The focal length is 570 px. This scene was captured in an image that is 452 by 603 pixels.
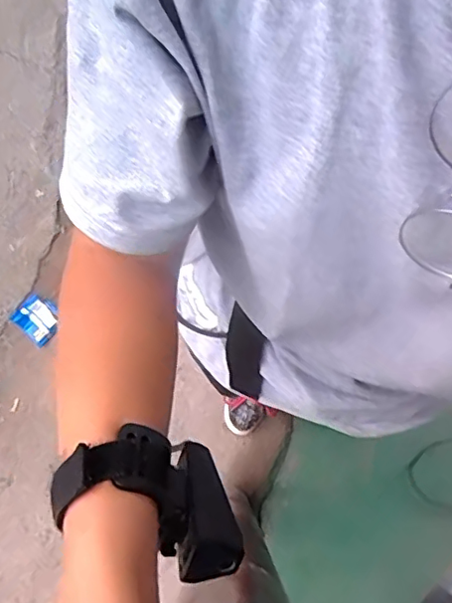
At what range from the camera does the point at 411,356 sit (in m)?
0.372

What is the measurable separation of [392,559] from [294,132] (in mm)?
1336

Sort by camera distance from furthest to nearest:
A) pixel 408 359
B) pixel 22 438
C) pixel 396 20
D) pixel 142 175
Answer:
pixel 22 438, pixel 408 359, pixel 142 175, pixel 396 20

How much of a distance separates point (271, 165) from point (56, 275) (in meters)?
1.437

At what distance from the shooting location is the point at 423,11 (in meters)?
0.202

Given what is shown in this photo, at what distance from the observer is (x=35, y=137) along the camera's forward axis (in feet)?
5.469

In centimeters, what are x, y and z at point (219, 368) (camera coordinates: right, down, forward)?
(-0.7, 6.9, 59.6)

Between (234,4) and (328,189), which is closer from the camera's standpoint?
(234,4)

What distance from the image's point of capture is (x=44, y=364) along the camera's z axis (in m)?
1.581

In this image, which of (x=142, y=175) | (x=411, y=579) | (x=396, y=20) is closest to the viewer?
(x=396, y=20)

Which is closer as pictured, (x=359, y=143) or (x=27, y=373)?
(x=359, y=143)

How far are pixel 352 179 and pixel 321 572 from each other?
4.259ft

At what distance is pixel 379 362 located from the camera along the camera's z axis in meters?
0.391

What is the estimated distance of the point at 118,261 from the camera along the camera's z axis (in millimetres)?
365

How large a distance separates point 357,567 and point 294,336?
45.53 inches

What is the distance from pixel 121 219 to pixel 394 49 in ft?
0.613

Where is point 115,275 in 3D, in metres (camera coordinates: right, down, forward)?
(-0.070, -0.017, 0.363)

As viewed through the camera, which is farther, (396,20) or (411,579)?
(411,579)

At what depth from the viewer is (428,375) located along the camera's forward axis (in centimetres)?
37.8

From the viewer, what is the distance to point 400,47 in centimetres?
21.2

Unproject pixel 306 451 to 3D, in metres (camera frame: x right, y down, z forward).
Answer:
(0.205, 0.381, 1.474)

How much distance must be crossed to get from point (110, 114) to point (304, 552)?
1.302m

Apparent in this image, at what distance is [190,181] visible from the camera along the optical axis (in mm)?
306
